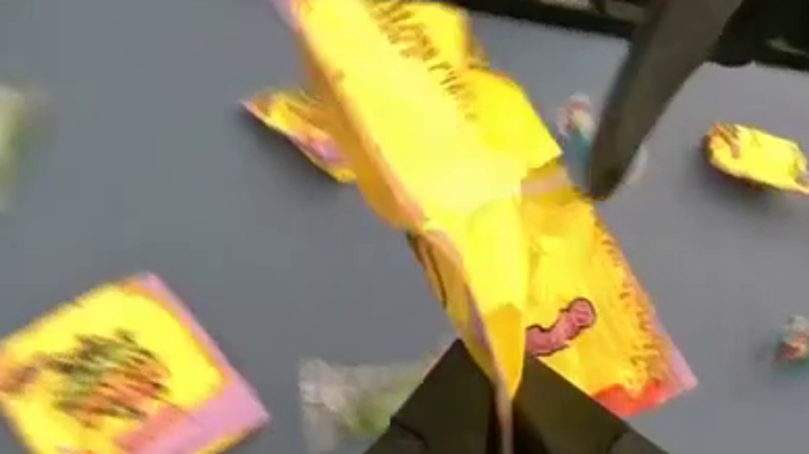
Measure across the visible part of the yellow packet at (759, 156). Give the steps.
Actual span: about 7.2 cm
Opposite edges: (705, 140), (808, 172)
Span in pixels = sqrt((808 - 705)^2 + (172 - 140)^2) = 108 px
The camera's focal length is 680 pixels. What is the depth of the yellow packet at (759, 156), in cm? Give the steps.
Depth = focal length * actual span / span in pixels = 680 * 7.2 / 108 = 45.3 cm
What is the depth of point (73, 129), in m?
0.333
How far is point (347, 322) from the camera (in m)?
0.307
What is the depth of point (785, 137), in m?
0.513
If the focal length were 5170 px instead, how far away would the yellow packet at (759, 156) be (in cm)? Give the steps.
Depth = focal length * actual span / span in pixels = 5170 * 7.2 / 108 = 344.7 cm
